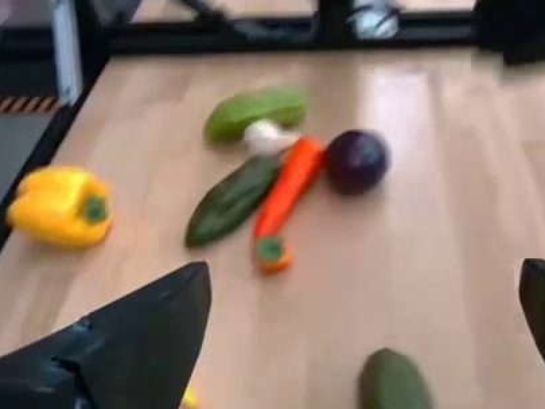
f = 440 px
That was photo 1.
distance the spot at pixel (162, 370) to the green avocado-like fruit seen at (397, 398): 0.258 m
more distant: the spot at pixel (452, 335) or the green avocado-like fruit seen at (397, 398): the spot at pixel (452, 335)
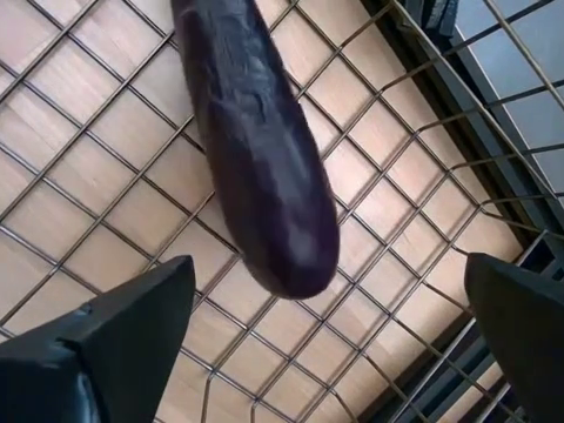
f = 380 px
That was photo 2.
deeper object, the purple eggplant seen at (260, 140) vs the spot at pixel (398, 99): the spot at pixel (398, 99)
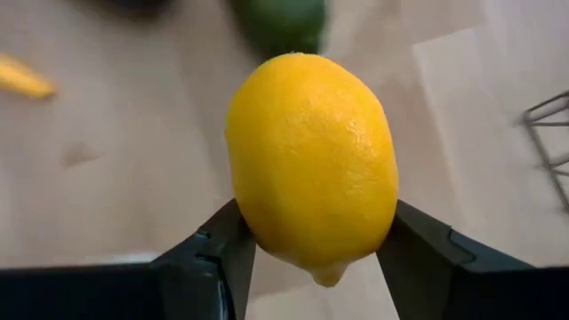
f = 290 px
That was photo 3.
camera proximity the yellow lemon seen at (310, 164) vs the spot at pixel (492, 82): the yellow lemon seen at (310, 164)
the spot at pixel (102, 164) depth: 0.192 m
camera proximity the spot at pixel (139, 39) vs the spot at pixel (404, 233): the spot at pixel (404, 233)
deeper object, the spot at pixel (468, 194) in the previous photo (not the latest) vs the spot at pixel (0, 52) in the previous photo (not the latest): the spot at pixel (468, 194) in the previous photo (not the latest)
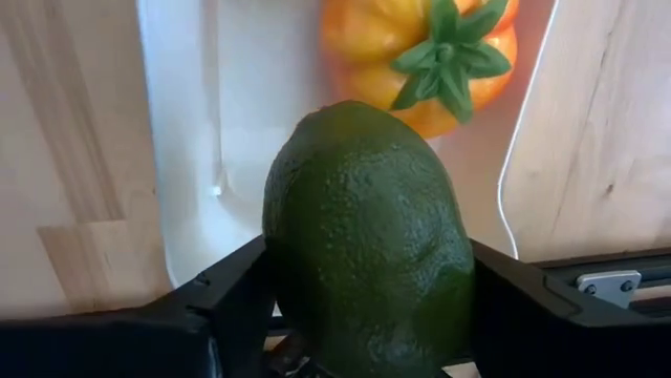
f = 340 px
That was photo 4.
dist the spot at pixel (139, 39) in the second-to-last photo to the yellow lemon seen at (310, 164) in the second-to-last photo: 0.179 m
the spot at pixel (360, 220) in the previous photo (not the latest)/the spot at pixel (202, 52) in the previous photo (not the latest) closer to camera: the spot at pixel (360, 220) in the previous photo (not the latest)
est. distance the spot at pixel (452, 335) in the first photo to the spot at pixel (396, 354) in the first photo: 0.071 m
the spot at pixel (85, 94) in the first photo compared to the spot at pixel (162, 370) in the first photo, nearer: the spot at pixel (162, 370) in the first photo
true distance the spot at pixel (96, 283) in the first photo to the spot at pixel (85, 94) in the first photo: 0.330 m
